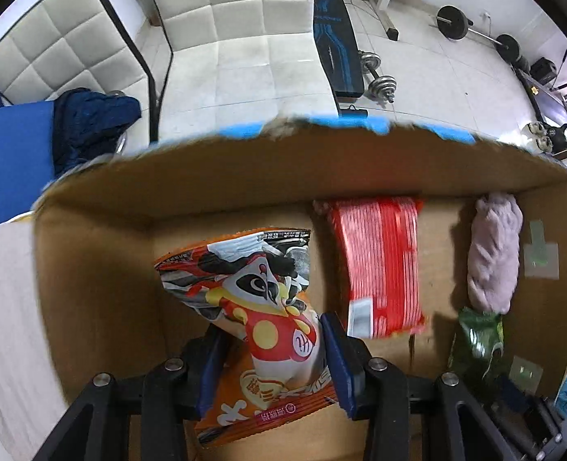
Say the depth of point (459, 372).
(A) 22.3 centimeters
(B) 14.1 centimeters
B
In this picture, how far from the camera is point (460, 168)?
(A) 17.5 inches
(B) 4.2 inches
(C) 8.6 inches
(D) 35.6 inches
B
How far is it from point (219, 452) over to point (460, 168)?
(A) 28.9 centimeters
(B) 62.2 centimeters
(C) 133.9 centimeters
A
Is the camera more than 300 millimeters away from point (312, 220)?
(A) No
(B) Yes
A
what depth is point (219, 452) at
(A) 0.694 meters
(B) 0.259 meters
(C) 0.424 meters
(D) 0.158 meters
D
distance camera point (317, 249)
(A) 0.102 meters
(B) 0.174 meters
B
